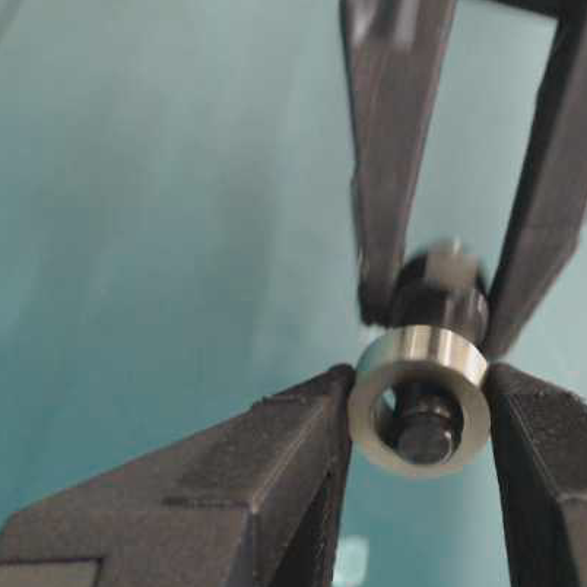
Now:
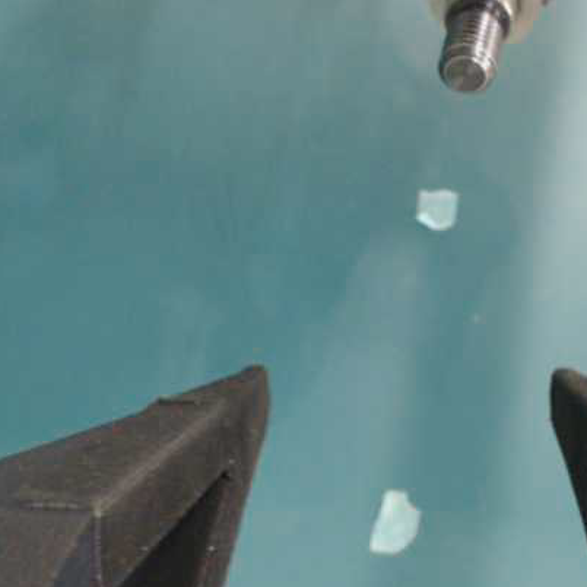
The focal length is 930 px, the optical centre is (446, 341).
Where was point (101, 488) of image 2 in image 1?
on the gripper
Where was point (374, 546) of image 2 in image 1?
out of view
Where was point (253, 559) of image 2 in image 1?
out of view
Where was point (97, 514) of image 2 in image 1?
on the gripper
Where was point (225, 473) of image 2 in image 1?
on the gripper
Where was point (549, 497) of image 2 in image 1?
out of view
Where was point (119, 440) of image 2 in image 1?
on the gripper
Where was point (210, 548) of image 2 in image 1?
on the gripper
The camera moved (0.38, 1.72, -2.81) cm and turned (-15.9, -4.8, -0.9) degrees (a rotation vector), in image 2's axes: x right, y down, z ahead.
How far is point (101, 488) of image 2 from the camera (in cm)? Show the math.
In image 1: it moves with the camera, so can't triangulate
Depth ≈ 8.8 cm
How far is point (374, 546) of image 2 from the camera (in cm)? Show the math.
In image 1: out of view, so can't triangulate
Depth ≈ 25.2 cm
